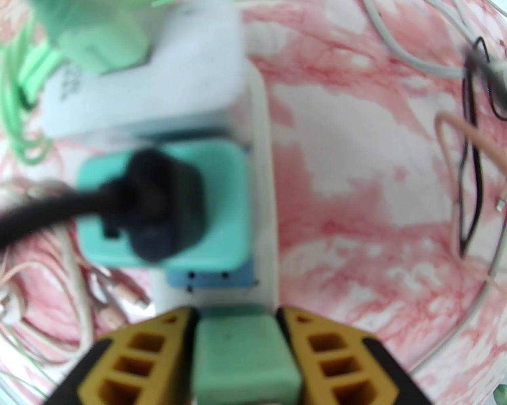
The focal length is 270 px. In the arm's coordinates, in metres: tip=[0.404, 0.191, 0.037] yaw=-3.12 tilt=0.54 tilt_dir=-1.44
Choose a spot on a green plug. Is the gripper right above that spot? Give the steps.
Green plug: pixel (245, 363)
Where the gripper would land: (244, 323)
Offset right in the image ≈ 0.003 m
Offset up in the image ≈ 0.007 m, after correcting for the viewing angle (in raw pixels, the point is below the landing spot)
Image right, in the arm's axes = (cos(yaw), sin(yaw)) = (cos(-3.12), sin(-3.12)) = (-1.000, -0.022)
Image up, in the arm's axes = (-sin(yaw), cos(yaw)) = (0.022, -1.000)
Move = offset right * image right + offset up * image up = 0.003 * (-1.000, -0.022) + 0.007 * (0.022, -1.000) = (-0.003, -0.007) m
Target = tip + move = (0.404, 0.191) + (-0.003, -0.007) = (0.401, 0.184) m
Distance to move = sqrt((-0.003)^2 + (-0.007)^2) = 0.008 m
Lined up (within 0.02 m)? 0.008 < 0.02, so yes
